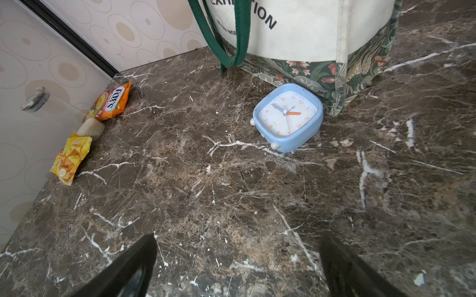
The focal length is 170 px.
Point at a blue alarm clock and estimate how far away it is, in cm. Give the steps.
Position in the image: (288, 113)
Opposite edges: (264, 137), (313, 94)
Size in the image = √((313 − 264)² + (137 − 94)²) = 65 px
Actual size ≈ 9.3 cm
Depth = focal length × actual size ÷ size in the image = 170 × 9.3 ÷ 65 = 24.3 cm
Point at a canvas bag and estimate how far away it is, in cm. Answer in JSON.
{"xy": [319, 44], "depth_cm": 18.9}
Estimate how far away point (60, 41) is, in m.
0.596
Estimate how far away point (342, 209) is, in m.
0.204
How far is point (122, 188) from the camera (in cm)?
37.0
